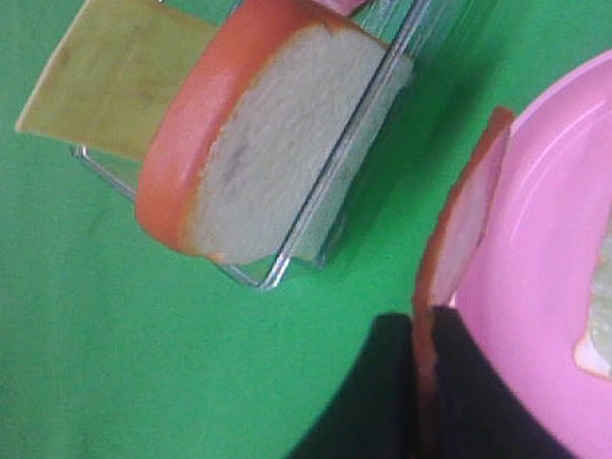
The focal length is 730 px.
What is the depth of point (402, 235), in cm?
33.9
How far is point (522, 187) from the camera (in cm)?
30.5
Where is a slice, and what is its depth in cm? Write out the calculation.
Location: (255, 120)
Endpoints: (184, 251), (317, 5)
Apparent span = √((317 − 184)² + (251 − 5)²) = 280 px
Actual span ≈ 9.3 cm
Depth = focal length × actual span / apparent span = 730 × 9.3 / 280 = 24.2 cm
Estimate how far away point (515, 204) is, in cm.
30.5
